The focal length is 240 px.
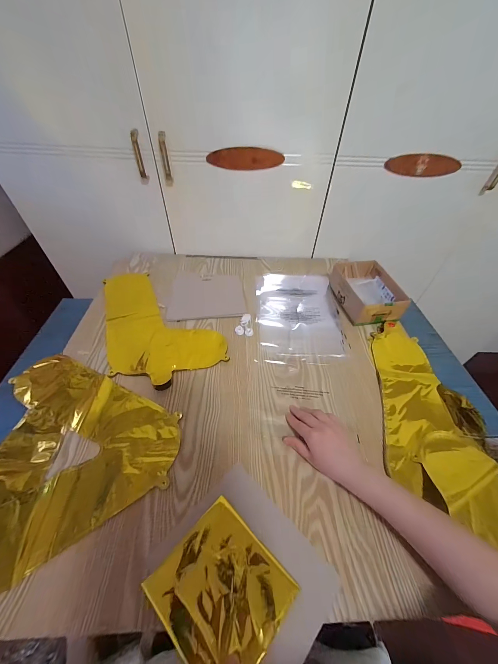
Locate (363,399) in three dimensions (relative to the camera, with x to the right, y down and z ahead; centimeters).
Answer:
(22.6, 13.3, 48.4)

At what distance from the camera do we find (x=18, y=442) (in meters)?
0.41

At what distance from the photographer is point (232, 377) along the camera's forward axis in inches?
20.05

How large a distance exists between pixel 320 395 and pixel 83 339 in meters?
0.54

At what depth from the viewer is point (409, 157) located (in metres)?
0.65

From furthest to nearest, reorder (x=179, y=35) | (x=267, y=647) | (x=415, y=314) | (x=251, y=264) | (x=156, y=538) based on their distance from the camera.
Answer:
(x=251, y=264), (x=415, y=314), (x=179, y=35), (x=156, y=538), (x=267, y=647)

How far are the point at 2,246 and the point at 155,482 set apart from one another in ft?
3.99

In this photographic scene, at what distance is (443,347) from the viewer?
62.2 centimetres

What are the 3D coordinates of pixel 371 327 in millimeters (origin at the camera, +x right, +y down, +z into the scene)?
(308, -10, 618)

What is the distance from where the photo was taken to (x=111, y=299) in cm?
63.5

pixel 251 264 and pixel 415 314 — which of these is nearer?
pixel 415 314

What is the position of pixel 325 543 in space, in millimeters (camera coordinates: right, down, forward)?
(104, 290, 335)

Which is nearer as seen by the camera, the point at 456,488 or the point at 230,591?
the point at 230,591

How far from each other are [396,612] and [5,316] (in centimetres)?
120.8

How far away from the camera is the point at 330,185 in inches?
27.21

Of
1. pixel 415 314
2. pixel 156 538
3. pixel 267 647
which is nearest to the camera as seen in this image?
pixel 267 647

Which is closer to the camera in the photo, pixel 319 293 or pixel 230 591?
pixel 230 591

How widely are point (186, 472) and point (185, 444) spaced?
4.3cm

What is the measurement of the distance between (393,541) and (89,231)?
1257 millimetres

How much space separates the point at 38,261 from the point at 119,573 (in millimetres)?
1050

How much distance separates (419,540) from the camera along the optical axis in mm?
301

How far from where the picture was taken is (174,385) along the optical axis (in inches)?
19.46

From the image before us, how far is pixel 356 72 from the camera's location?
1.729 feet
